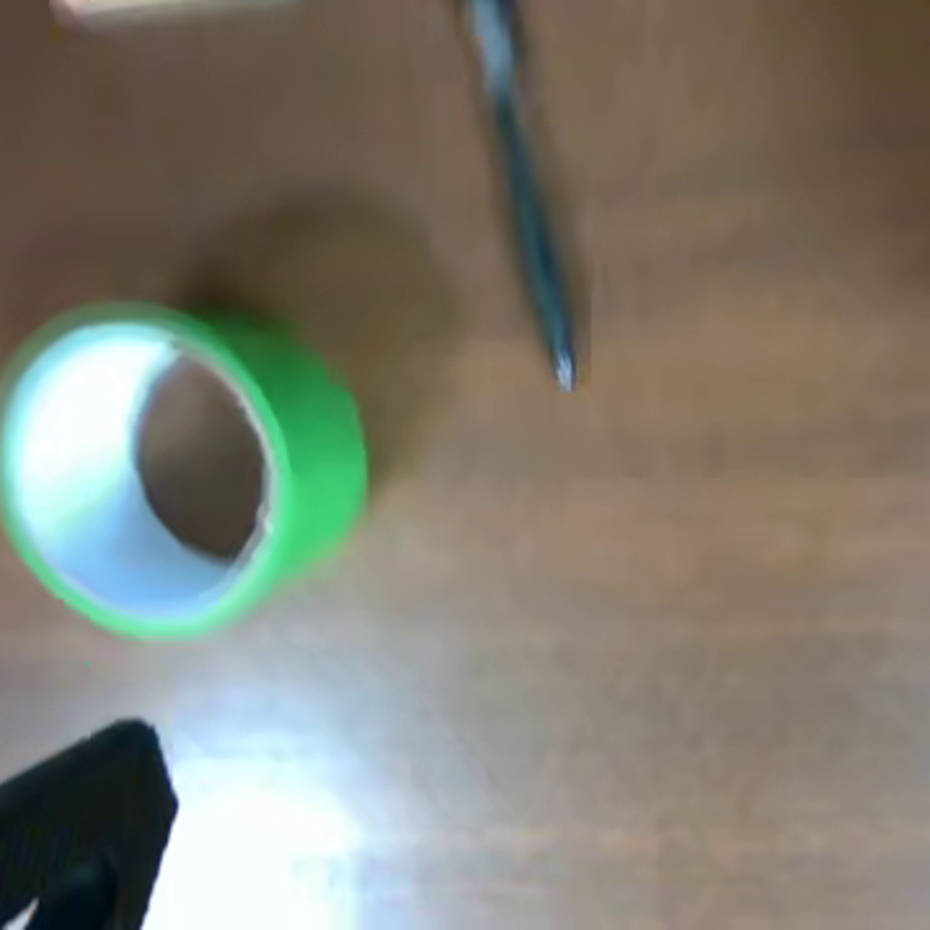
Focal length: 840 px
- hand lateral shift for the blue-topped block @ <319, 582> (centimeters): blue-topped block not visible
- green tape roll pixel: <176, 466>
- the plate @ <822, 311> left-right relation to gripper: not in frame
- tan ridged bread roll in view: NO
